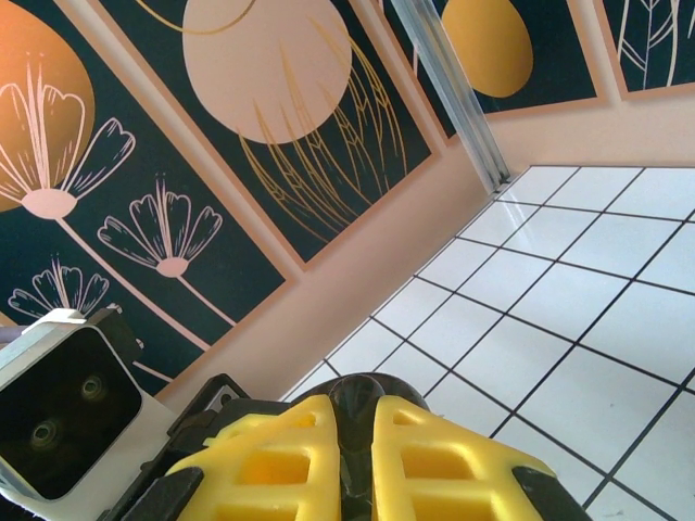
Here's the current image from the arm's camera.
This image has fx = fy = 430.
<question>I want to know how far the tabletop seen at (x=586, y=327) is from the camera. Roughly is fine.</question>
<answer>45 centimetres</answer>
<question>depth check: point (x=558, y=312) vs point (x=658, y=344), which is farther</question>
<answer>point (x=558, y=312)</answer>
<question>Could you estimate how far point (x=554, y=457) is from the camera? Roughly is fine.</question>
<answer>37 centimetres</answer>
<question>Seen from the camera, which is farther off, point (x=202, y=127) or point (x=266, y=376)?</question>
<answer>point (x=266, y=376)</answer>
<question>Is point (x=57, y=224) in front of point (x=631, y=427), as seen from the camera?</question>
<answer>no</answer>
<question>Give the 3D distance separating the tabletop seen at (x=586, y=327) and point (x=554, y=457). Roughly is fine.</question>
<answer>15 centimetres</answer>
